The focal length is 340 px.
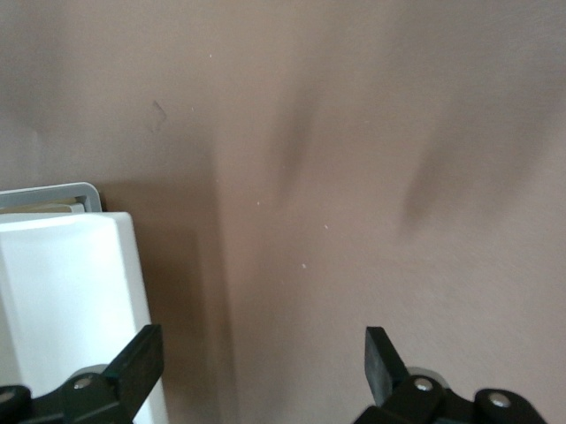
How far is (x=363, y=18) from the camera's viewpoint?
20.9cm

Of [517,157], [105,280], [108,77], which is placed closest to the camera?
[517,157]

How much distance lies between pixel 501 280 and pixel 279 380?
18.2cm

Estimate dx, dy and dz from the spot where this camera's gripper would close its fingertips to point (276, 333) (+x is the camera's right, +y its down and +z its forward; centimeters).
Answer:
(0.3, 3.2, 11.0)

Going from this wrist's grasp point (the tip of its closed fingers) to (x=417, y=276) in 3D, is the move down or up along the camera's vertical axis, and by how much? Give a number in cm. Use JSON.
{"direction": "up", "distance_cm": 2.4}

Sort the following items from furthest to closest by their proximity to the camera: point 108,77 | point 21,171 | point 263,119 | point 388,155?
point 21,171
point 108,77
point 263,119
point 388,155

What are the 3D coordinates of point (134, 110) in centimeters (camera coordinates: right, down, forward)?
(-13.6, -9.5, 30.7)

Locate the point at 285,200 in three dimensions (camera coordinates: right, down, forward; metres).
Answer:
(0.000, -0.012, 0.252)

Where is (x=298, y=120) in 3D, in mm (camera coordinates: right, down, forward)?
(9, -66, 238)

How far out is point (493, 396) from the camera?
9.7 centimetres

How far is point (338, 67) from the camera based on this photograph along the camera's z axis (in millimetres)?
220

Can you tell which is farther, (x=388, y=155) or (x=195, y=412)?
(x=195, y=412)

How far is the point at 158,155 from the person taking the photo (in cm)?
30.2

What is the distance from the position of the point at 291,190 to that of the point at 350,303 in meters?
0.091

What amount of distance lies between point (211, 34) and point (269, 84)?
0.065 metres

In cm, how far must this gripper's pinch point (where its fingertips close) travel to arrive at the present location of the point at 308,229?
10.2

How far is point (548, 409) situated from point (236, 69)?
29.5 centimetres

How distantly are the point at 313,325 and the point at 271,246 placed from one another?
68 mm

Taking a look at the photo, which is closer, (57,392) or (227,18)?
(57,392)

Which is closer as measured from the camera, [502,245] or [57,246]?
[502,245]

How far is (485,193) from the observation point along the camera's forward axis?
0.634 feet

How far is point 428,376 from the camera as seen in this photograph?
106 millimetres

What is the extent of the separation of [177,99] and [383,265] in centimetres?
20.9

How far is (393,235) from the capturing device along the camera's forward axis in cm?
22.0

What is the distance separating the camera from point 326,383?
26.0 cm

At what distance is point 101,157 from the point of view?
337mm

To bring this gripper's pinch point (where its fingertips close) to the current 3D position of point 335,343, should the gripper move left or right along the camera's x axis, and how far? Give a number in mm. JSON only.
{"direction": "right", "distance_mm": 47}
